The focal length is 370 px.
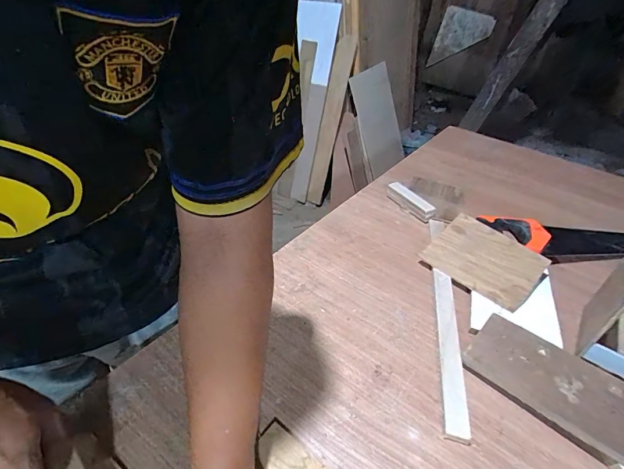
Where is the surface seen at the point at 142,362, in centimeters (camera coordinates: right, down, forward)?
(-21.7, 16.3, 47.0)

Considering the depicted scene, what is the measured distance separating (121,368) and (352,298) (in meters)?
0.328

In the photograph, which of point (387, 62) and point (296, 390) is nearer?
point (296, 390)

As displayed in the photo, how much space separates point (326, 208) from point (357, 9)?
900 mm

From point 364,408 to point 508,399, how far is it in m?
0.183

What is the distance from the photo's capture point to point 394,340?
20.47 inches

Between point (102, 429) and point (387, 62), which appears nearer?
point (102, 429)

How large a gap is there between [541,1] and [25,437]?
2.095m

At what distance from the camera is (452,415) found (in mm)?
431

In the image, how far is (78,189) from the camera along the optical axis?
25.0 centimetres

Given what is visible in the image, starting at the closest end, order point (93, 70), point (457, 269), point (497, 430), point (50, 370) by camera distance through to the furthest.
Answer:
point (93, 70) < point (497, 430) < point (50, 370) < point (457, 269)

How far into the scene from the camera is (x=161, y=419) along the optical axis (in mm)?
415

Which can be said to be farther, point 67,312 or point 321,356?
point 321,356

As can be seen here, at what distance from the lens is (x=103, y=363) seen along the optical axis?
52.0 centimetres

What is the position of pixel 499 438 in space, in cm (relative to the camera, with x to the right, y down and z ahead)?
(21.5, 23.4, 42.4)

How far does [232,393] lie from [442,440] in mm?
264

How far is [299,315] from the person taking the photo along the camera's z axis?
1.789 feet

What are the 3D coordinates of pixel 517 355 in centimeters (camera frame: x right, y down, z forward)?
(26.4, 15.5, 47.3)

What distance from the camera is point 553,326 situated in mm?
540

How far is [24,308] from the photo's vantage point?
0.372 meters

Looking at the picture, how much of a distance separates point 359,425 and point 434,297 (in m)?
0.235

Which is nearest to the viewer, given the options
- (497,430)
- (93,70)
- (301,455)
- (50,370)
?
(93,70)

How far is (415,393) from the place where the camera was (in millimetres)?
460
